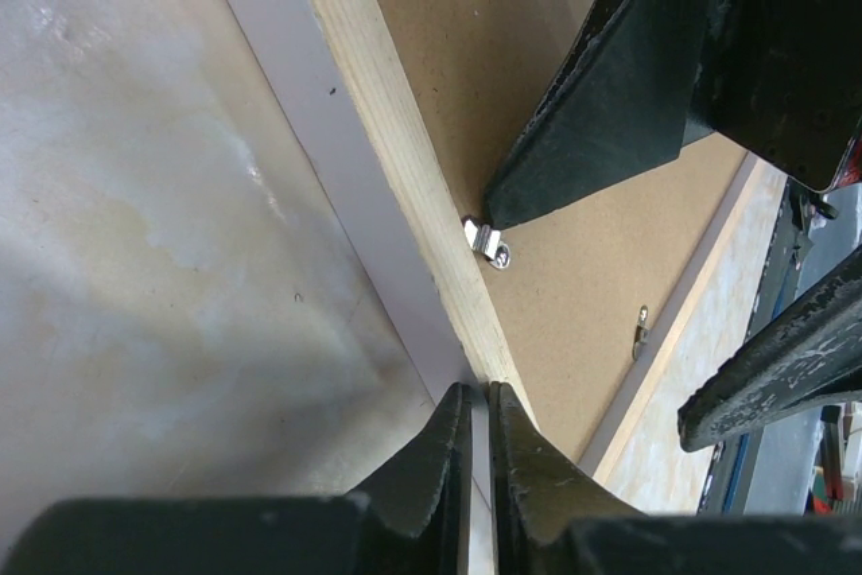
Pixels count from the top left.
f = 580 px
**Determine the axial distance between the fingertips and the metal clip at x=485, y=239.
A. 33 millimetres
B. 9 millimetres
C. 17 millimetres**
A. 33 millimetres

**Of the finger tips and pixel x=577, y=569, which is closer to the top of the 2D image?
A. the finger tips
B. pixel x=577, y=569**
A. the finger tips

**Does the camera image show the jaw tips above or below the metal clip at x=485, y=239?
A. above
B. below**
B. below

